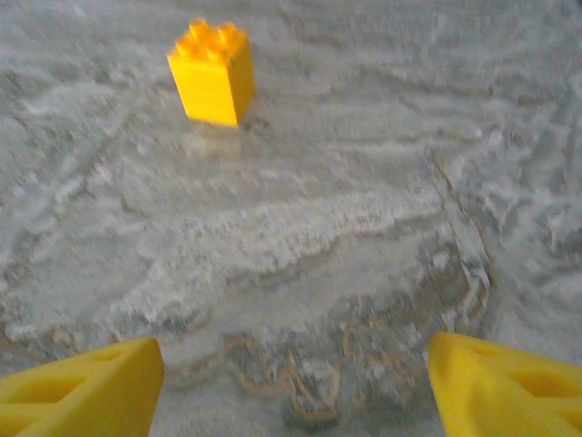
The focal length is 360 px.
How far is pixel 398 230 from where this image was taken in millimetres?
166

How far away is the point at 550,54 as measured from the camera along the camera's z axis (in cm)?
23.6

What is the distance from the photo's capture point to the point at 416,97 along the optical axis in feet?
0.704

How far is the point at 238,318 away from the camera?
146mm

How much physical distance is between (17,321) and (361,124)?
0.190 meters

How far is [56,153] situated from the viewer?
19.4 centimetres

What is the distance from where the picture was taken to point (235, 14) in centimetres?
26.5

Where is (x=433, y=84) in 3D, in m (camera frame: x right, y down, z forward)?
(0.088, -0.084, 0.221)

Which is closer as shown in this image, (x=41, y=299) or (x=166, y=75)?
(x=41, y=299)

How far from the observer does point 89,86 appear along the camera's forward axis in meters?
0.224

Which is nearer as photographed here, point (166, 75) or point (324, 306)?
point (324, 306)

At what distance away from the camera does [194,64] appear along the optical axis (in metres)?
0.174

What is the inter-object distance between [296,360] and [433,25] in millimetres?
249

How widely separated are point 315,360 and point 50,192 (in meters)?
0.155

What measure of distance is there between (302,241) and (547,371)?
0.349ft

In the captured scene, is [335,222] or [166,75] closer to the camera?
[335,222]

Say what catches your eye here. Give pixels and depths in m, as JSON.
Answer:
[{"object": "orange block", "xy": [211, 73], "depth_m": 0.175}]

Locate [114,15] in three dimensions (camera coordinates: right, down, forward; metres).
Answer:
(-0.135, -0.153, 0.266)
